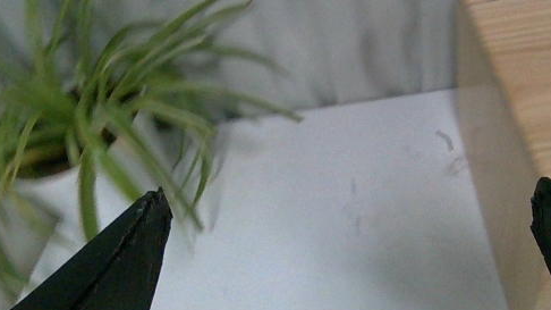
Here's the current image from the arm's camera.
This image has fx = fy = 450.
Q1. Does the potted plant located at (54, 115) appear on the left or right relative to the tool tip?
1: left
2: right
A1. 1

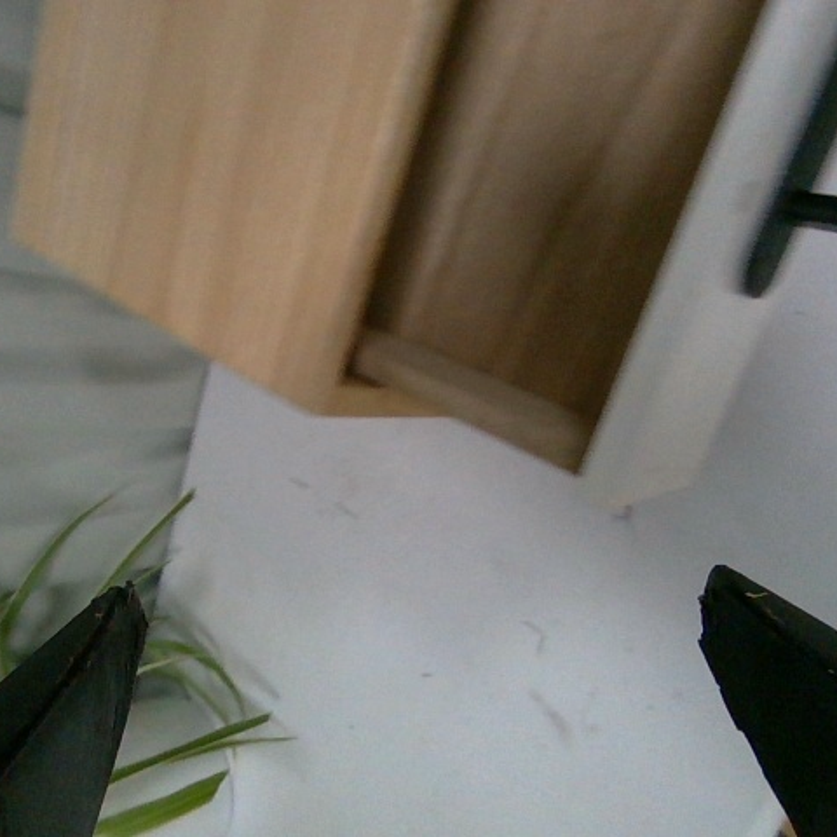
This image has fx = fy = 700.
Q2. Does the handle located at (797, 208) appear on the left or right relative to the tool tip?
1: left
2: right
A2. 2

